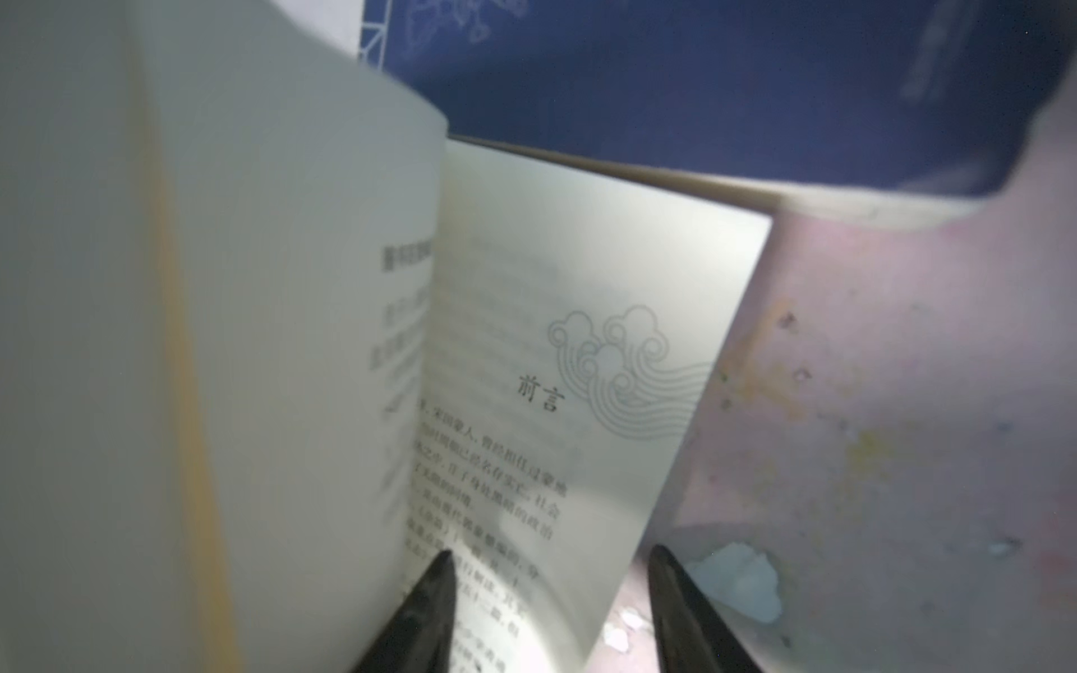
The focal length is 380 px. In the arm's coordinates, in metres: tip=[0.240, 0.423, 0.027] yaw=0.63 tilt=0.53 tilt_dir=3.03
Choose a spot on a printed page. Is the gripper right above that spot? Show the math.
Printed page: pixel (553, 378)
Spot straight below the gripper: (550, 540)
Gap right in the image ≈ 0.002 m
Gap up in the image ≈ 0.042 m
Image right, in the arm's axes = (cos(yaw), sin(yaw)) = (cos(0.63), sin(0.63)) = (0.808, 0.589)
Image up, in the arm's axes = (-sin(yaw), cos(yaw)) = (-0.589, 0.808)
Move = gap right * image right + gap up * image up = 0.002 * (0.808, 0.589) + 0.042 * (-0.589, 0.808) = (-0.023, 0.035) m
Target = tip + move = (0.240, 0.423) + (-0.023, 0.035) = (0.217, 0.458) m
Length of the move = sqrt((-0.023)^2 + 0.035^2) = 0.042 m
Lined up (within 0.02 m)? 0.042 >= 0.02, so no
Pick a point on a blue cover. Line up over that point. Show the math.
Blue cover: pixel (700, 87)
Spot straight below the gripper: (550, 540)
Gap right in the image ≈ 0.033 m
Gap up in the image ≈ 0.097 m
Image right, in the arm's axes = (cos(yaw), sin(yaw)) = (cos(0.63), sin(0.63)) = (0.808, 0.589)
Image up, in the arm's axes = (-sin(yaw), cos(yaw)) = (-0.589, 0.808)
Move = gap right * image right + gap up * image up = 0.033 * (0.808, 0.589) + 0.097 * (-0.589, 0.808) = (-0.030, 0.098) m
Target = tip + move = (0.240, 0.423) + (-0.030, 0.098) = (0.210, 0.521) m
Length of the move = sqrt((-0.030)^2 + 0.098^2) = 0.102 m
Already lined up (within 0.02 m)? 0.102 >= 0.02, so no
